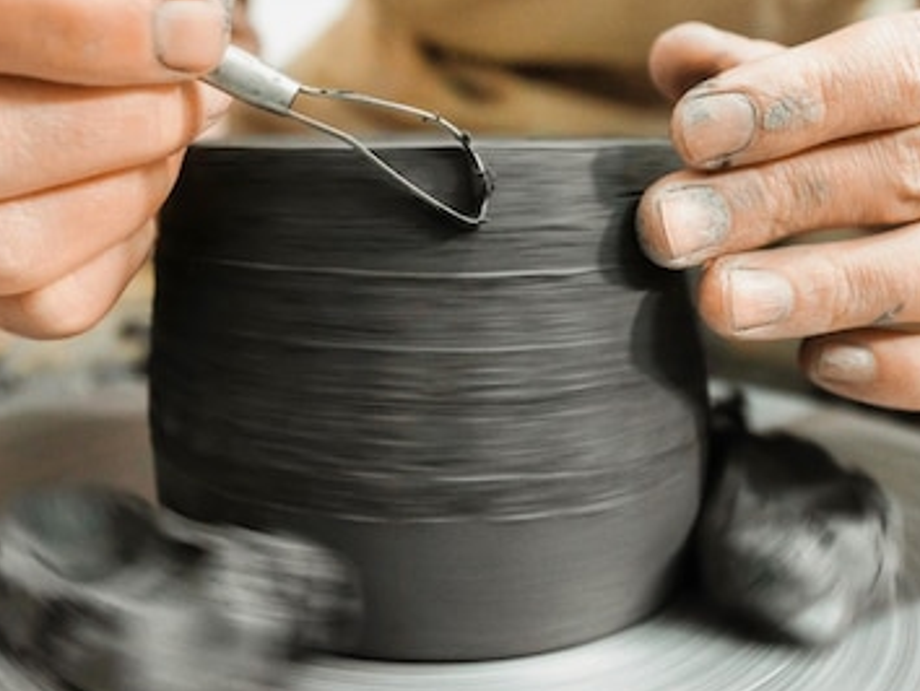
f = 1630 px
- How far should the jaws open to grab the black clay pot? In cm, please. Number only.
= 11.0
